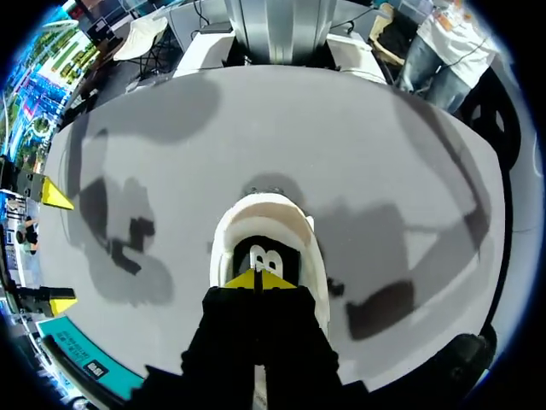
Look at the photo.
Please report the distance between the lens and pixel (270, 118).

Somewhere near 21.4 cm.

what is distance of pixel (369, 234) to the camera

Close to 19.0 cm.

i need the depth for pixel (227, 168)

20.8 cm.

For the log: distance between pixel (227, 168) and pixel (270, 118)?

About 8.5 cm apart.

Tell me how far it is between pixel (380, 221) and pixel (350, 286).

Roughly 8.7 cm.

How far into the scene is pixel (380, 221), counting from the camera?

That's 19.0 cm.

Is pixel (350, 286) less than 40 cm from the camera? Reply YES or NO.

YES

